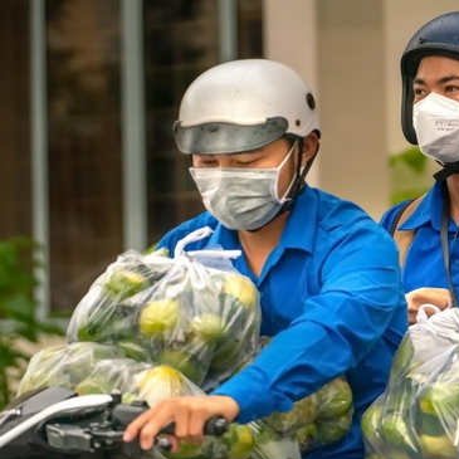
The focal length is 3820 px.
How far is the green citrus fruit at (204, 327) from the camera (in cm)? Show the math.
Edge pixels: (191, 327), (222, 327)
True size ≈ 5.8 cm
Size in pixels = 222 - 191 = 31 px
Depth = focal length · true size / size in pixels = 3820 · 5.8 / 31 = 714.7 cm
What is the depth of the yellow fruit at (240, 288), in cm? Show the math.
Edge pixels: (224, 277), (258, 299)
True size ≈ 7.6 cm
Size in pixels = √((258 - 224)² + (299 - 277)²) = 40 px
Depth = focal length · true size / size in pixels = 3820 · 7.6 / 40 = 725.8 cm
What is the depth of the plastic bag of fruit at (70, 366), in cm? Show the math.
Edge pixels: (26, 368), (124, 356)
True size ≈ 18.3 cm
Size in pixels = √((124 - 26)² + (368 - 356)²) = 99 px
Depth = focal length · true size / size in pixels = 3820 · 18.3 / 99 = 706.1 cm
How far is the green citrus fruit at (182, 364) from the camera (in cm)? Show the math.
Edge pixels: (161, 350), (206, 375)
True size ≈ 9.5 cm
Size in pixels = √((206 - 161)² + (375 - 350)²) = 51 px
Depth = focal length · true size / size in pixels = 3820 · 9.5 / 51 = 711.6 cm
